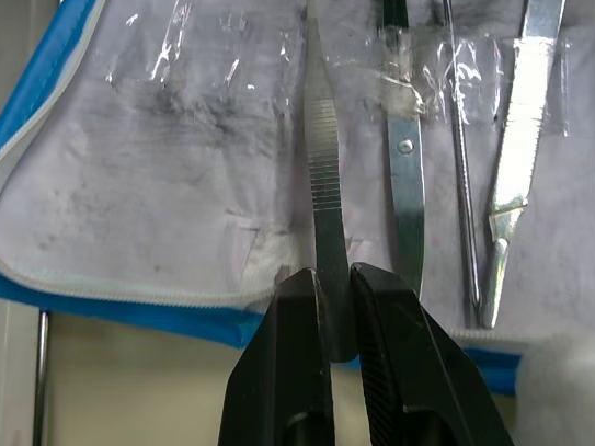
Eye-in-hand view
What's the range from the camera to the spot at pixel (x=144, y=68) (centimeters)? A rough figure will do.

14 cm

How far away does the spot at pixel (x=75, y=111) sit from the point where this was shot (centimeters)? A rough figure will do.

13 cm

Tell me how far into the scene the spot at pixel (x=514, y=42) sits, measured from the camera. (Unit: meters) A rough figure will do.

0.13 m

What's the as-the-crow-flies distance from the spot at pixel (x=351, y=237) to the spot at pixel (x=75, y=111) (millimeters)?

93 mm

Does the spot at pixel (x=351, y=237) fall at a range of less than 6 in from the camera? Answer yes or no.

yes

